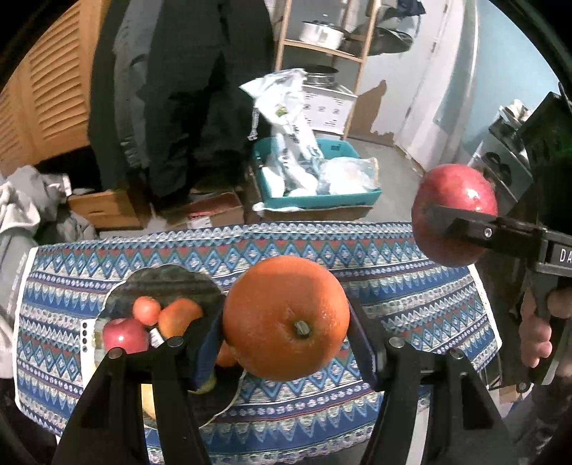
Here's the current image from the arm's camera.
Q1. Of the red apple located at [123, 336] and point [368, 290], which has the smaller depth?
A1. The red apple located at [123, 336]

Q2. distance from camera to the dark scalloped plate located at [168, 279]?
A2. Around 29.7 centimetres

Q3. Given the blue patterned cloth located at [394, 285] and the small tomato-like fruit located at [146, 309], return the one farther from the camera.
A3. The blue patterned cloth

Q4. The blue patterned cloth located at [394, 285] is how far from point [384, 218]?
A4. Around 77.9 centimetres

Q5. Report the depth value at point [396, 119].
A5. Around 148.1 centimetres

